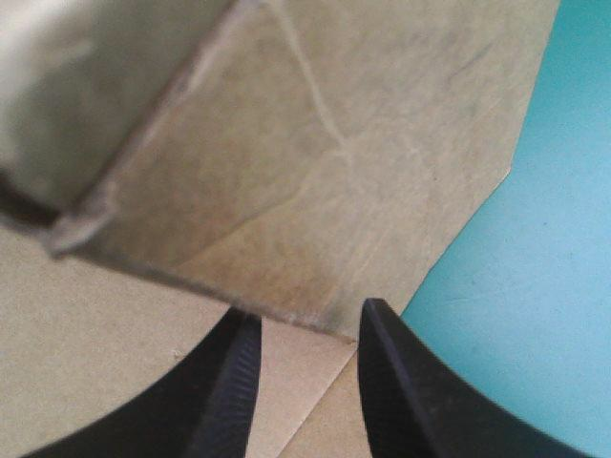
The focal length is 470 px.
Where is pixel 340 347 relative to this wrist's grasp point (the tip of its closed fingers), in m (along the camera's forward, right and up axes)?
(0.091, 0.015, -0.032)

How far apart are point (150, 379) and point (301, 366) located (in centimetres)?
7.6

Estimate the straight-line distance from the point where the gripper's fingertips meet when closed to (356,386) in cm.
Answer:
10.0

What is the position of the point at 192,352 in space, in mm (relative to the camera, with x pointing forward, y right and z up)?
(90, -21, -28)

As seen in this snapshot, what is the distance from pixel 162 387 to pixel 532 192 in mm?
185

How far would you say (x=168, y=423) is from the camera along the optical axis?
66mm

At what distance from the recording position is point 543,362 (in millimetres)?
192

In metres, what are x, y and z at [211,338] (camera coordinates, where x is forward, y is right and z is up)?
(0.095, -0.019, -0.026)

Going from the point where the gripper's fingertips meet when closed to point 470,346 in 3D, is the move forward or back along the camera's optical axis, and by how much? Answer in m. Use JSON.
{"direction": "forward", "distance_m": 0.078}

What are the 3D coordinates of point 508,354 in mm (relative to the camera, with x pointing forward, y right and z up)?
(196, 84, -61)

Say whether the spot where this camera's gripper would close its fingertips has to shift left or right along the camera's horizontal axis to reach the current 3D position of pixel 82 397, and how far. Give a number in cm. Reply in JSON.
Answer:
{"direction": "left", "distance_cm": 11.2}

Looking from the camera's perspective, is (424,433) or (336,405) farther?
(336,405)

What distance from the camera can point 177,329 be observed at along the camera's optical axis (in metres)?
0.234

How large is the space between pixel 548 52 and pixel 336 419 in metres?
0.195

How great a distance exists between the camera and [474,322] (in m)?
0.202

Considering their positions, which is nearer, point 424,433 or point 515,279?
point 424,433

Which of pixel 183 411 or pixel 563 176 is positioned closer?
pixel 183 411

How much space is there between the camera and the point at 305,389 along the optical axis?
0.212m

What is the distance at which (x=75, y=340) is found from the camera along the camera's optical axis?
24.7cm

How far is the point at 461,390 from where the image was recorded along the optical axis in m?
0.079

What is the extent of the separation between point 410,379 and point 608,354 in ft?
0.486

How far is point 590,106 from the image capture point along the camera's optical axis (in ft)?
0.700

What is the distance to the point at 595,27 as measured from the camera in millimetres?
222

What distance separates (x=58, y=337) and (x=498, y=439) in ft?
0.807

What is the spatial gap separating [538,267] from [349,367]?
0.301ft
